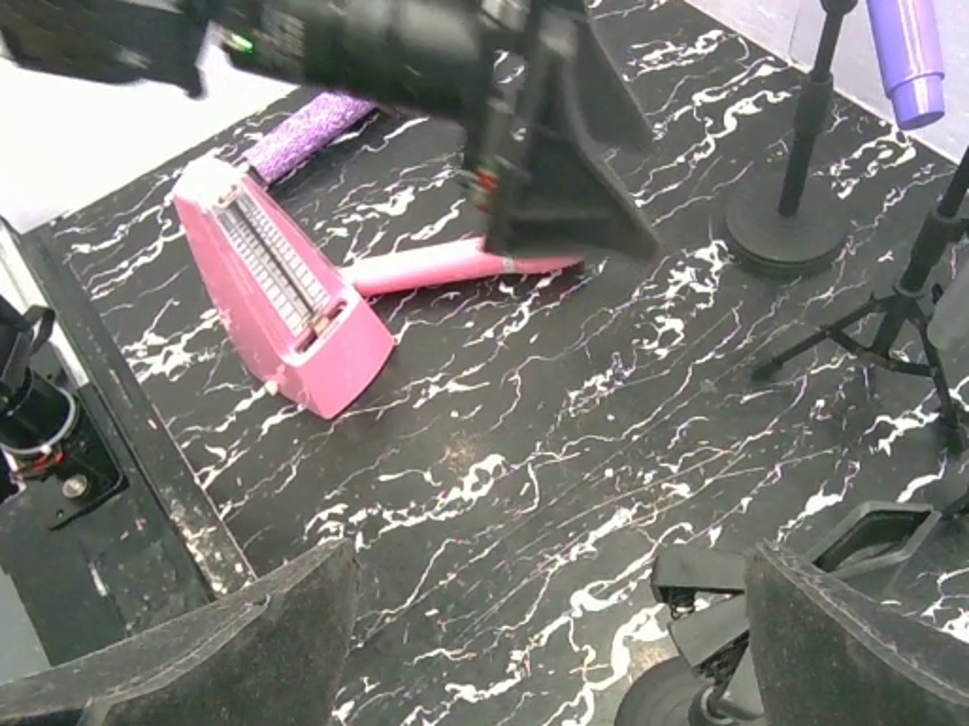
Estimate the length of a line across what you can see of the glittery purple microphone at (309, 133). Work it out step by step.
Actual size ≈ 4.3 cm
Endpoints: (294, 113), (321, 149)
Apparent size = √((321 − 294)² + (149 − 113)²) = 45 px
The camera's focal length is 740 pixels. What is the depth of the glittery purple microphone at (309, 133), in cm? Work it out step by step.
Depth = focal length × actual size ÷ apparent size = 740 × 4.3 ÷ 45 = 70.7 cm
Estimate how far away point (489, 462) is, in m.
0.577
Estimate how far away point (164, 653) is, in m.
0.087
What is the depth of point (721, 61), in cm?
77.2
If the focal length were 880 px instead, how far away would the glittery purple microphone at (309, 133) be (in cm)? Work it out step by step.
Depth = focal length × actual size ÷ apparent size = 880 × 4.3 ÷ 45 = 84.1 cm
